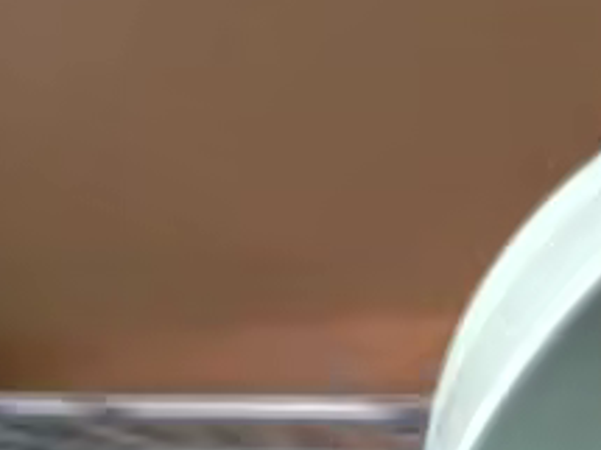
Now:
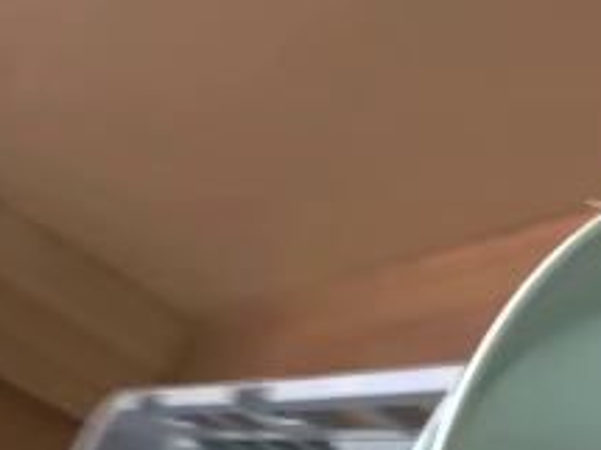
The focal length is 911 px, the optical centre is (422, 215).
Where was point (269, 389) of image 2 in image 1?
[128, 407]
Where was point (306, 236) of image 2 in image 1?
[130, 295]
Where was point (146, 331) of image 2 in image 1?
out of view
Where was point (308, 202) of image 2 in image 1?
[148, 269]
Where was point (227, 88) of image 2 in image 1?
[127, 167]
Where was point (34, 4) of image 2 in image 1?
out of view
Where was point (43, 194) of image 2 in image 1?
out of view
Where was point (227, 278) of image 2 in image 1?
[30, 317]
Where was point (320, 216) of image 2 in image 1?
[152, 282]
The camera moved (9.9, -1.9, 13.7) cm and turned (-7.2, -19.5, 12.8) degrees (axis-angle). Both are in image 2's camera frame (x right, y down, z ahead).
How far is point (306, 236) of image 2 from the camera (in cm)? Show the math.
In image 1: (130, 295)
Lens distortion: small
With the camera's turn undone = (130, 295) rotated by (7.2, 19.5, -12.8) degrees = (459, 205)
Shift in x = 459 - 306 = 153 px
Pixels from centre = 459 - 422 = 37 px
Depth = (focal length × move right - pixels from centre × move ahead) / shift = (911 × 9.9 - 37 × 13.7) / 153 = (9018.9 - 506.9) / 153 = 8512 / 153 = 55.6 cm
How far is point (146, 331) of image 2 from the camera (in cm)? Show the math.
In image 1: out of view, so can't triangulate
Depth ≈ 70.3 cm
